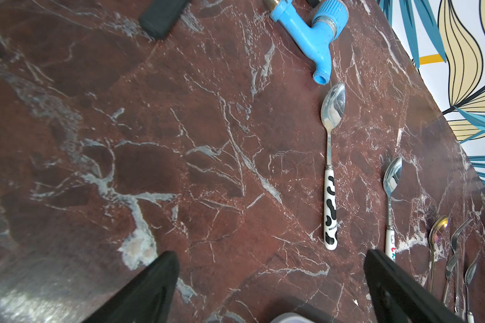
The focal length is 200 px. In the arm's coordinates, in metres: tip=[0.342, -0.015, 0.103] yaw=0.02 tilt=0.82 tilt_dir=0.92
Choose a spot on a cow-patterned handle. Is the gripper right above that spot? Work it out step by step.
Cow-patterned handle: pixel (330, 166)
Going straight down, the gripper lands at: (214, 223)
Offset right in the picture: about 0.133 m
Offset up in the picture: about 0.047 m
Picture right, in the arm's axes = (cos(yaw), sin(yaw)) = (cos(0.02), sin(0.02)) = (1.000, 0.020)
Picture up, in the arm's axes = (-sin(yaw), cos(yaw)) = (-0.020, 1.000)
Move = offset right * picture right + offset up * picture up = 0.133 * (1.000, 0.020) + 0.047 * (-0.020, 1.000) = (0.132, 0.050) m
New position = tip + move = (0.342, -0.015) + (0.132, 0.050) = (0.474, 0.035) m
Length of the move = sqrt(0.132^2 + 0.050^2) = 0.141 m
Lined up (within 0.02 m)? 0.141 >= 0.02, so no
